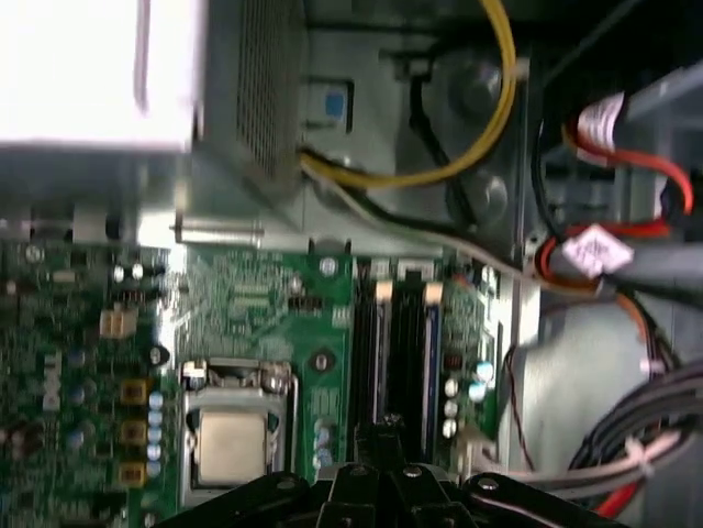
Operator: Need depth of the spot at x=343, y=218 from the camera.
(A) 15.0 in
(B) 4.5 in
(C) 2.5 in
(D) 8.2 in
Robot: (D) 8.2 in
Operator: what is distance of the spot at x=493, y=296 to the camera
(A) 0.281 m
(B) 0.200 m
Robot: (B) 0.200 m
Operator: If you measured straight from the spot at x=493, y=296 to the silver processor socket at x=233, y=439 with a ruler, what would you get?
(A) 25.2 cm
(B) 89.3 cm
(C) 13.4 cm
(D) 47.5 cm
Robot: (C) 13.4 cm
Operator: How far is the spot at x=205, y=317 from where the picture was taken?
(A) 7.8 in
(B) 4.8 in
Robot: (A) 7.8 in
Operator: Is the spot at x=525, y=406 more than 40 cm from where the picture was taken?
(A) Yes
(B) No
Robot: (B) No
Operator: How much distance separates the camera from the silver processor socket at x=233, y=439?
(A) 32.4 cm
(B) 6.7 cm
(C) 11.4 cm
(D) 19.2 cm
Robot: (D) 19.2 cm
